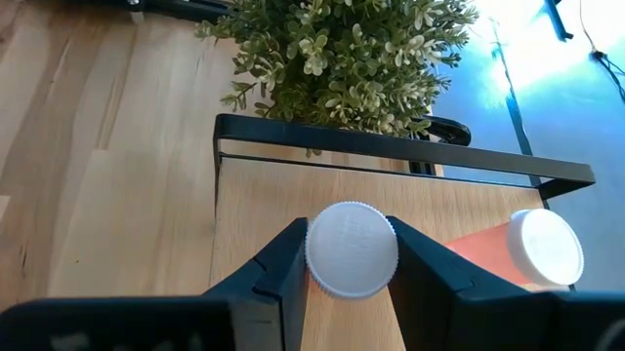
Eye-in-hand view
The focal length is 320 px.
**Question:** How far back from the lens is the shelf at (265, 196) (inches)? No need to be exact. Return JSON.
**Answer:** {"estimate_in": 6}

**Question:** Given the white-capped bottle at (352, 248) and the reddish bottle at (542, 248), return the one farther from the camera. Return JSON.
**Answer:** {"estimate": "reddish bottle"}

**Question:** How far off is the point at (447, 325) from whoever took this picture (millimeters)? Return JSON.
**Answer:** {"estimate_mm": 62}

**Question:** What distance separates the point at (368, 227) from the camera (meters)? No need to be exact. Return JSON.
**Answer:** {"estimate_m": 0.09}

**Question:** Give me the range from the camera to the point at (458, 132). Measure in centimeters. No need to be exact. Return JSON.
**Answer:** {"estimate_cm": 36}

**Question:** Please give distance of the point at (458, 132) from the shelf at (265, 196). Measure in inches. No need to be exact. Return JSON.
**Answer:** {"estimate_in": 11}

